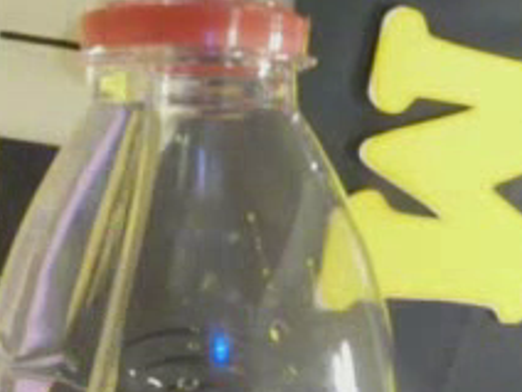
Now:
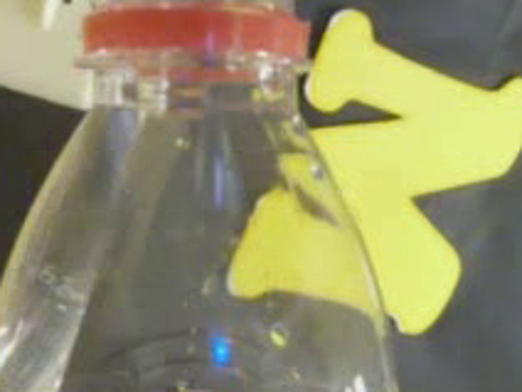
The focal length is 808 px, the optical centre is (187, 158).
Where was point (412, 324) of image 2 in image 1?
[512, 312]
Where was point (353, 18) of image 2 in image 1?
[405, 14]
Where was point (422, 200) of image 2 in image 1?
[504, 188]
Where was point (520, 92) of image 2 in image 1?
out of view
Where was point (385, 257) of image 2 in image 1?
[480, 251]
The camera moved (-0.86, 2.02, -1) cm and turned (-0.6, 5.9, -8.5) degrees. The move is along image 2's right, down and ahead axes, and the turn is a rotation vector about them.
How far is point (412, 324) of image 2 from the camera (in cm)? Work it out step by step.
Match in image 1: (512, 312)
Lens distortion: too large to triangulate
Depth by eye ≈ 92.9 cm
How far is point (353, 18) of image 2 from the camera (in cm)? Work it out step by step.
Match in image 1: (405, 14)
Lens distortion: too large to triangulate
Depth by eye ≈ 81.8 cm
